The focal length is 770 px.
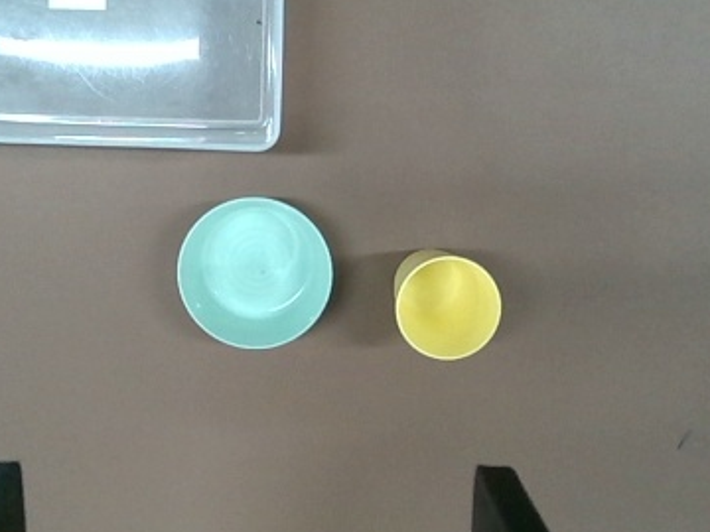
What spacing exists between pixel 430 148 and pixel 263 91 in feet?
0.465

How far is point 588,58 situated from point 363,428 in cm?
35.5

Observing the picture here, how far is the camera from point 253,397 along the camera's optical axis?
649 mm

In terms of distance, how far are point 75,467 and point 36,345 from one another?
113 mm

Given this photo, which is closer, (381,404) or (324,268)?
(324,268)

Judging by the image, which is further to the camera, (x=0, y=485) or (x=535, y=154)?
(x=535, y=154)

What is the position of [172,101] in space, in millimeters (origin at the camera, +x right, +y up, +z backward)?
(-146, 131, -594)

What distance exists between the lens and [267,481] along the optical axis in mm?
666

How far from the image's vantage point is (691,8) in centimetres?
60.9

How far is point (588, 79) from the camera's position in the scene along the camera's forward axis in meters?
0.615

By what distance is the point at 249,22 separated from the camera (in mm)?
586

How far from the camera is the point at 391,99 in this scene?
1.987 feet

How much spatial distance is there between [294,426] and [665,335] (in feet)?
1.055

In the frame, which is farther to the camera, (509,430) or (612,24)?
(509,430)

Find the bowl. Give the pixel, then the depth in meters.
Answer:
[255,274], 0.627 meters

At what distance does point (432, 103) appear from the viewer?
60.9 cm

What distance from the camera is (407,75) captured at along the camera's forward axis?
602 mm

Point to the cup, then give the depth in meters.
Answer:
(448,306), 0.616 meters

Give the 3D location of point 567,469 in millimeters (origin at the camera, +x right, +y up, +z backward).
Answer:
(182, -175, -685)
